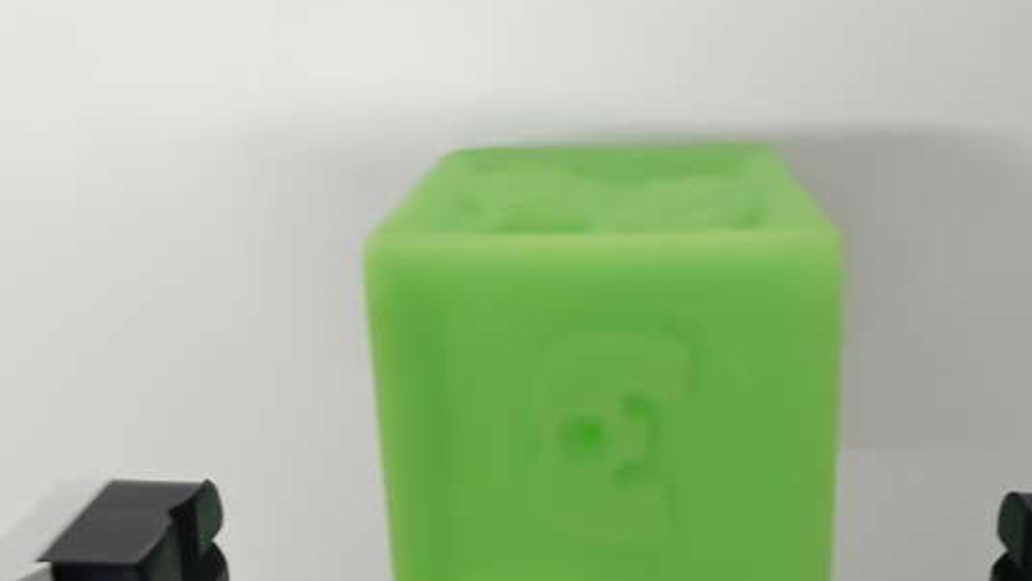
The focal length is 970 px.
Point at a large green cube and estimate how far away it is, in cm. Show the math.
Pixel: (608, 322)
Edges: (378, 399), (837, 396)
Span in the image = sqrt((837 - 378)^2 + (399 - 396)^2) = 459 px
Actual span: about 5.5 cm
Distance from the camera = focal length * actual span / span in the image = 970 * 5.5 / 459 = 11.6 cm
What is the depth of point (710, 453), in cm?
11.8
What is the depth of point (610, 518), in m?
0.120
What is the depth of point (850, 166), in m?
0.158
